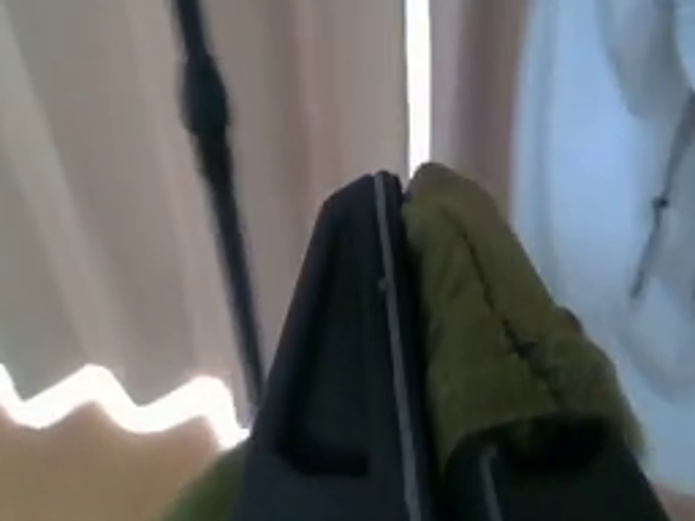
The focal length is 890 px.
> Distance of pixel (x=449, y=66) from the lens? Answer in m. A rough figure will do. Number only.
0.84
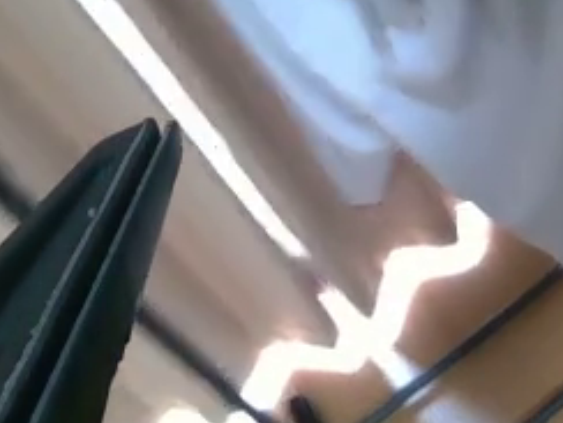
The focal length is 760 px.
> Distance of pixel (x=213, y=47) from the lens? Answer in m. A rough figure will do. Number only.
0.86
